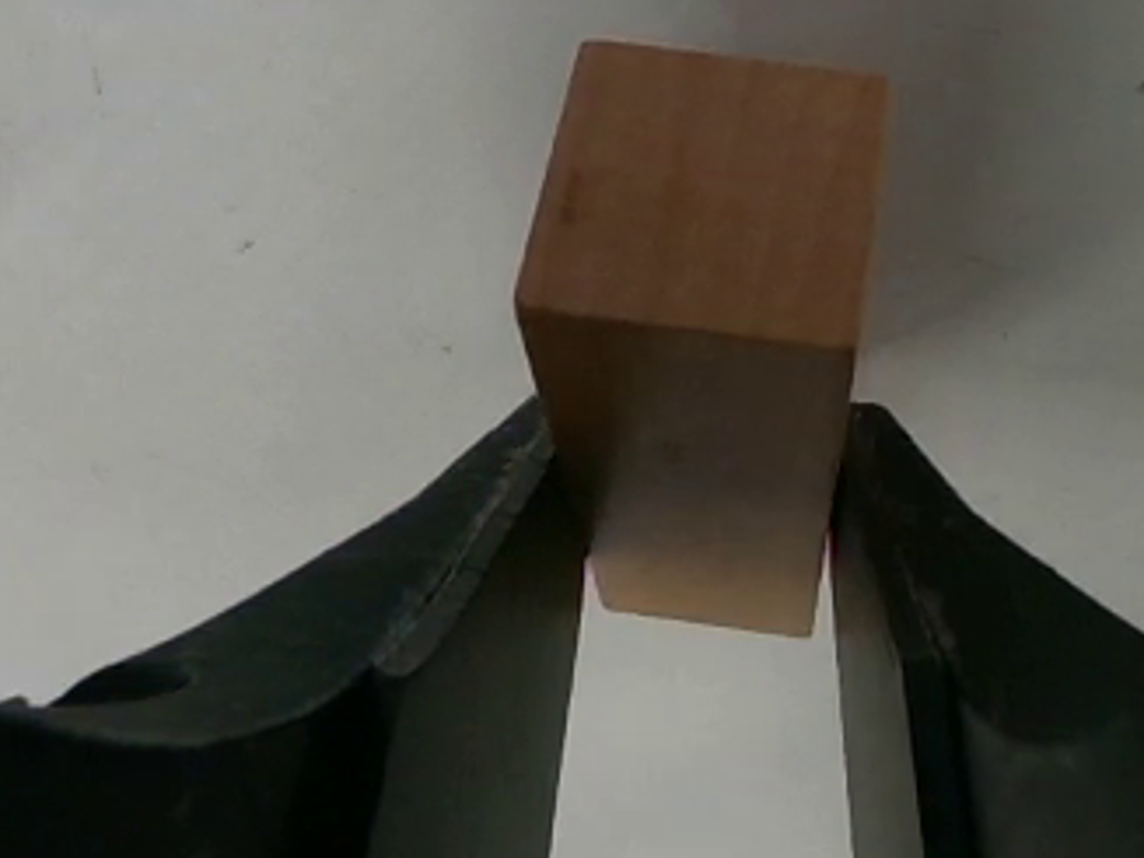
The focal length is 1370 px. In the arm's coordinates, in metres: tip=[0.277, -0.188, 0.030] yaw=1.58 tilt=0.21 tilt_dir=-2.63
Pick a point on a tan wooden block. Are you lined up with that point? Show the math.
Tan wooden block: at (701, 250)
Going straight down, the gripper lands at: (712, 426)
Error right in the picture ~ 0.003 m
Error up in the picture ~ 0.047 m
Picture right, in the arm's axes = (cos(yaw), sin(yaw)) = (cos(1.58), sin(1.58)) = (-0.009, 1.000)
Picture up, in the arm's axes = (-sin(yaw), cos(yaw)) = (-1.000, -0.009)
Move = error right * picture right + error up * picture up = 0.003 * (-0.009, 1.000) + 0.047 * (-1.000, -0.009) = (-0.047, 0.003) m
Goal = tip + move = (0.277, -0.188) + (-0.047, 0.003) = (0.230, -0.185) m
Distance to move = sqrt((-0.047)**2 + 0.003**2) = 0.047 m
Lined up (within 0.02 m)? 0.047 >= 0.02, so no
